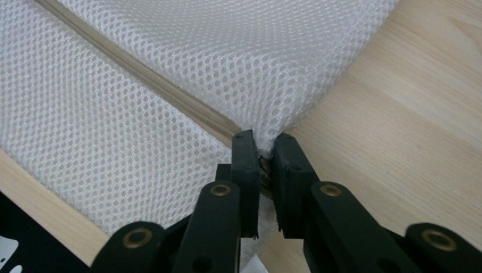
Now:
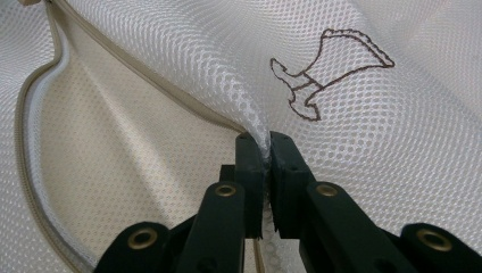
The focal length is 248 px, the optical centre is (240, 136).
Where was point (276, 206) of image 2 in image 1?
on the gripper
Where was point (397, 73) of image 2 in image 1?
out of view
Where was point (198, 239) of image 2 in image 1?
on the gripper
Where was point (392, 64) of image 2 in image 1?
out of view
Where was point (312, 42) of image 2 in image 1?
out of view
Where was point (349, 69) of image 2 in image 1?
out of view
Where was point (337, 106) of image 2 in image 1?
out of view
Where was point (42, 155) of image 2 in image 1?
out of view
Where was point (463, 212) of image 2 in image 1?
out of view
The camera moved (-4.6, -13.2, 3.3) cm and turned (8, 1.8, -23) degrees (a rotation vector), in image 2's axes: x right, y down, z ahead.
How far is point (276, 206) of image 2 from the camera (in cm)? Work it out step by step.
Same point in image 1: it moves with the camera, so can't triangulate
Depth by eye: about 8.5 cm
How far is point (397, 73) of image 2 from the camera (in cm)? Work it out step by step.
Same point in image 1: out of view, so can't triangulate
Depth by eye: about 19.4 cm
